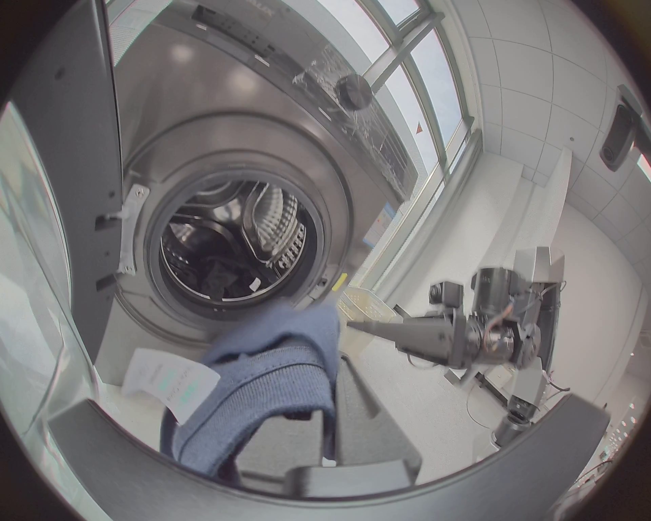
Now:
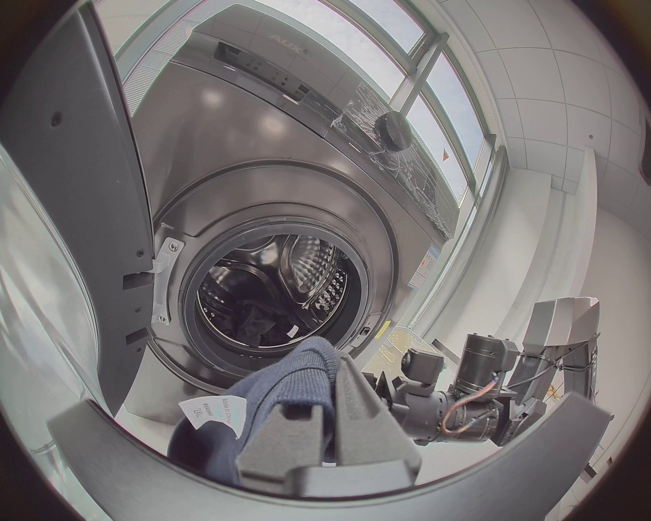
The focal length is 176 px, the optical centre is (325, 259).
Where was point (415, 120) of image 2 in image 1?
[394, 90]
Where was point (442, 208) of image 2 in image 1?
[399, 170]
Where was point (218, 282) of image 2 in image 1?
[182, 242]
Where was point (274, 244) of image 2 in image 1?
[236, 201]
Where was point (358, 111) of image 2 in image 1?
[320, 71]
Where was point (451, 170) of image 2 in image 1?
[424, 144]
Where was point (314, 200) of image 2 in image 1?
[273, 150]
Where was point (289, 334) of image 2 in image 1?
[251, 287]
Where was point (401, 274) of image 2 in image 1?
[356, 229]
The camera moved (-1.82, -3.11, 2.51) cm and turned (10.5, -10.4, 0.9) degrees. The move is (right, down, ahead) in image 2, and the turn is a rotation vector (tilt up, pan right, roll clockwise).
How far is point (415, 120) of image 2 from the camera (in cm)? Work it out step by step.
In image 1: (394, 90)
Lens distortion: too large to triangulate
Depth by eye ≈ 104.9 cm
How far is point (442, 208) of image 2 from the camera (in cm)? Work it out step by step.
In image 1: (399, 170)
Lens distortion: too large to triangulate
Depth by eye ≈ 31.4 cm
